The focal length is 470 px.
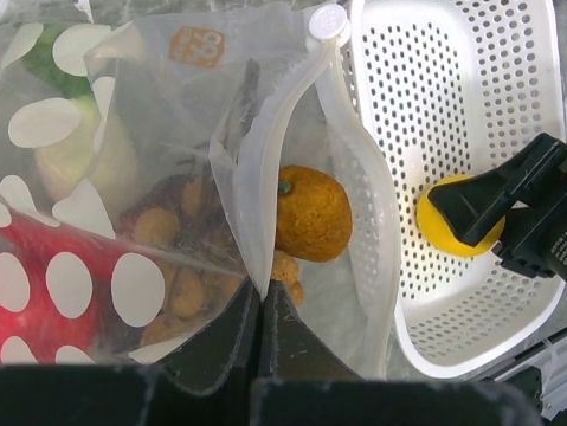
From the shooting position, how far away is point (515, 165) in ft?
1.138

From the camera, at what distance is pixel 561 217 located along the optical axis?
1.097ft

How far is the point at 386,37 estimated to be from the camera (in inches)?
17.32

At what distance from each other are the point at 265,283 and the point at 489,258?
458 mm

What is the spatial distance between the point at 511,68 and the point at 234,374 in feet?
1.593

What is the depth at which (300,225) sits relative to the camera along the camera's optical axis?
23.8cm

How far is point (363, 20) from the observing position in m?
0.426

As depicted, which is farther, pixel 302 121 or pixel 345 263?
pixel 345 263

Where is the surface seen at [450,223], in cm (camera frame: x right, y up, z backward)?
(14.2, -0.9, -39.2)

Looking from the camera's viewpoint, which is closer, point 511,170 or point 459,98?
point 511,170

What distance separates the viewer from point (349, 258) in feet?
1.442

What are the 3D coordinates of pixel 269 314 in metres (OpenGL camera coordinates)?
(-0.003, -0.024, -0.110)

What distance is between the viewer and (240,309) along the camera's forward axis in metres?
0.111

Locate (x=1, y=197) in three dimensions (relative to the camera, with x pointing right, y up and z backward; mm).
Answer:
(-117, 7, -192)

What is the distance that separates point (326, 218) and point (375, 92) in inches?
9.38

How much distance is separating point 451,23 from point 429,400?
1.697ft

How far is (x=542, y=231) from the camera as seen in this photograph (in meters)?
0.345

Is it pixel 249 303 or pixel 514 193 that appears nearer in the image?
pixel 249 303

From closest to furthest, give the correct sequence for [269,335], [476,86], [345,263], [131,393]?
[131,393] → [269,335] → [345,263] → [476,86]

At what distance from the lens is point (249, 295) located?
0.124m

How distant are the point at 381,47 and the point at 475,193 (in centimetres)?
16.7

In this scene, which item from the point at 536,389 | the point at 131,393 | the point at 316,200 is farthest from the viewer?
the point at 536,389
